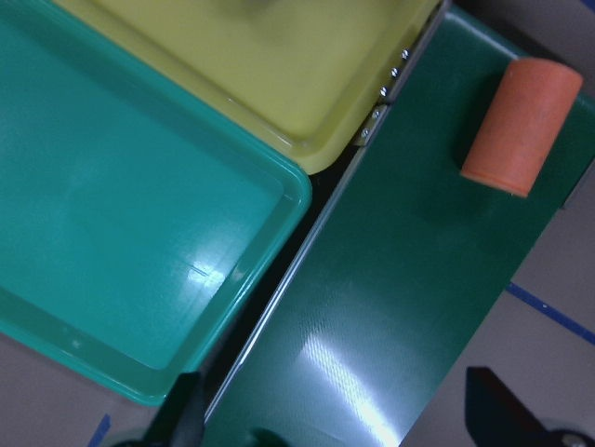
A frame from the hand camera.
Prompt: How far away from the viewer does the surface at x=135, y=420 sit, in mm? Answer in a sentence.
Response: The surface at x=135, y=420 has a depth from the camera of 409 mm.

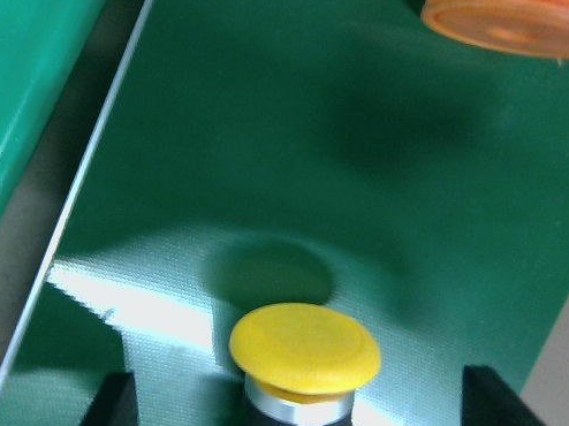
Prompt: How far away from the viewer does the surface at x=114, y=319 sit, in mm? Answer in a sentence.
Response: The surface at x=114, y=319 has a depth from the camera of 143 mm.

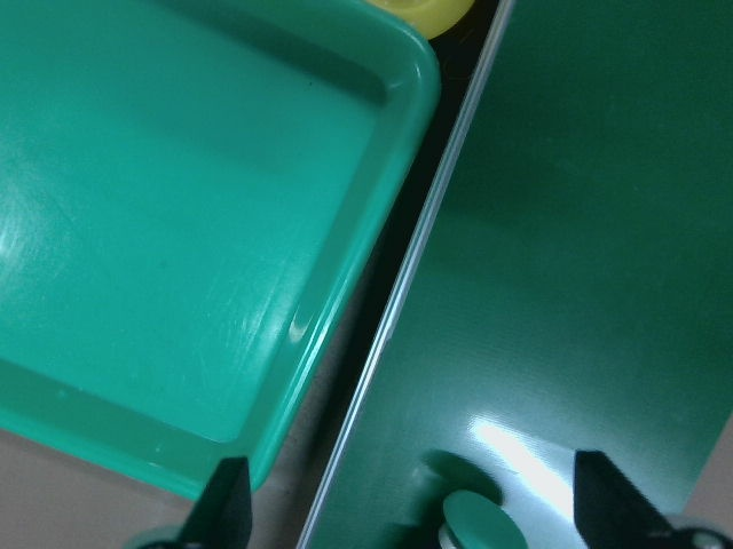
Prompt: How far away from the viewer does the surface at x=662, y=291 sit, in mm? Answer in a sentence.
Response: The surface at x=662, y=291 has a depth from the camera of 213 mm.

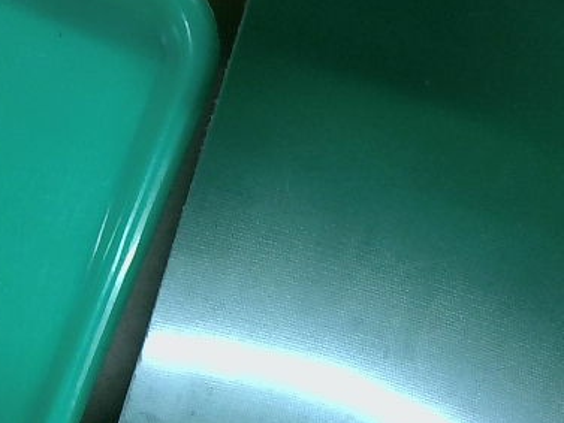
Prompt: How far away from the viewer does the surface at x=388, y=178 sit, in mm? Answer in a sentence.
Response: The surface at x=388, y=178 has a depth from the camera of 202 mm.

